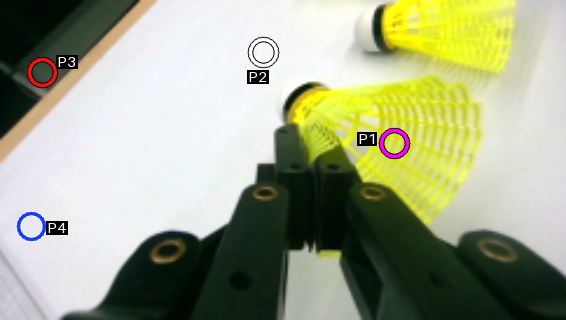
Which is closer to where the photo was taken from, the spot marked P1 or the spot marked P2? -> spot marked P1
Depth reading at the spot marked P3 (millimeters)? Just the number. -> 1325
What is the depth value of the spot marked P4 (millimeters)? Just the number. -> 223
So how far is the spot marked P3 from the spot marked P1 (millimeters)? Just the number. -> 1707
